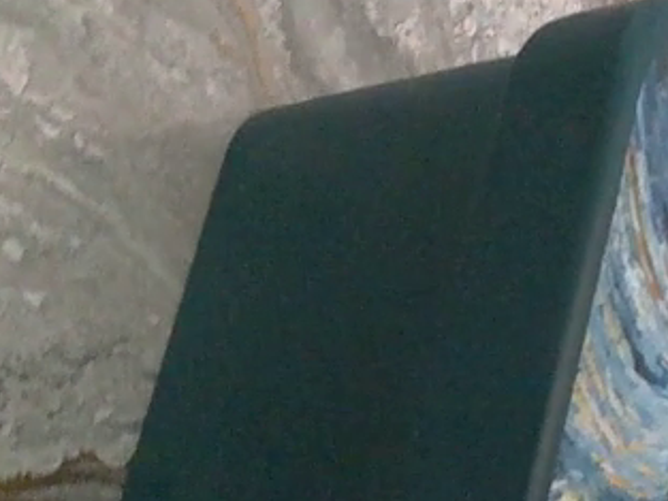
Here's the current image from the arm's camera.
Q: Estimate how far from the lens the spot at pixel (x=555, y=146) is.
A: Close to 3.3in.
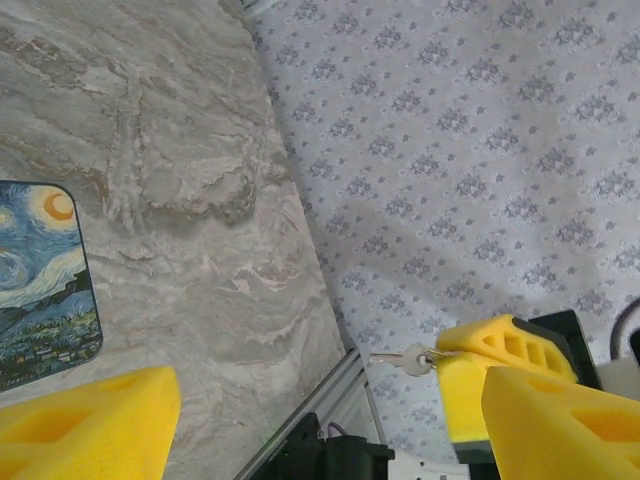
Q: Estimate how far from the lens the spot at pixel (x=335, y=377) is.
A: Close to 27.5in.
